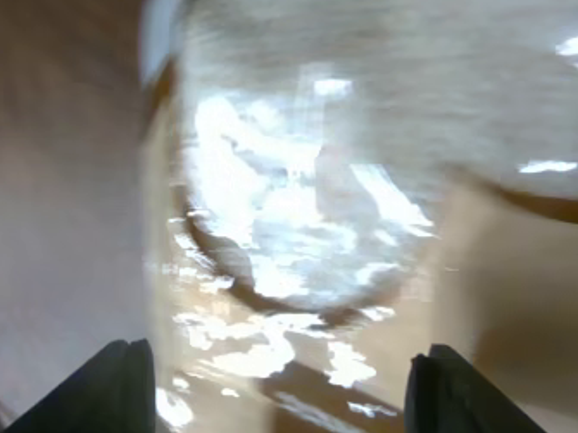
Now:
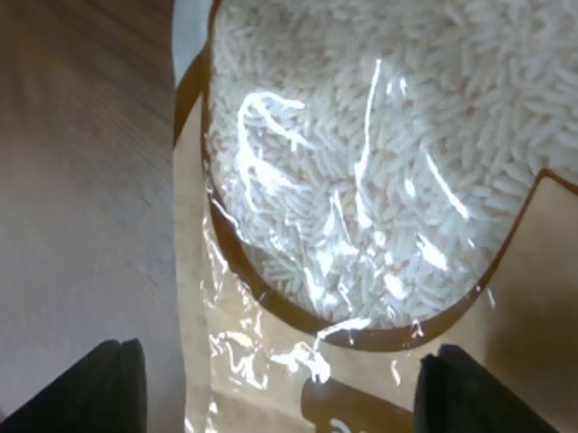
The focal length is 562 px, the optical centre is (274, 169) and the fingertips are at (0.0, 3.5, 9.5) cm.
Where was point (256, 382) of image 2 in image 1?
[213, 358]
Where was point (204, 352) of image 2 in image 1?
[172, 334]
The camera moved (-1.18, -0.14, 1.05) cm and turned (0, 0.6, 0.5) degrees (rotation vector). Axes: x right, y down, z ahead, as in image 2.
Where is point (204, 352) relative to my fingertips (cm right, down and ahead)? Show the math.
Match in image 1: (172, 334)
Lens distortion: small
Without the rotation = (172, 334) rotated by (0, -0.6, -0.5) degrees = (167, 335)
Disparity in x = 167 − 204 = -37 px
Pixels from centre = 167 − 274 = -107 px
Depth = (focal length × move right − pixels from centre × move ahead) / disparity = (562 × (-1.18) − (-107) × 1.05) / (-37) = (-663.16 − (-112.35)) / (-37) = -550.81 / (-37) = 14.9 cm
Right of the camera = (x − centre x) × depth / focal length = (204 − 274) × 14.9 / 562 = -1.9 cm
Down from the camera = (y − centre y) × depth / focal length = (352 − 169) × 14.9 / 562 = 4.9 cm
Offset = (right, down, depth) − fingertips = (-1.9, 4.9, 14.9) − (0.0, 3.5, 9.5) = (-1.9, 1.4, 5.4) cm
Would the fingertips close on that exact spot? no
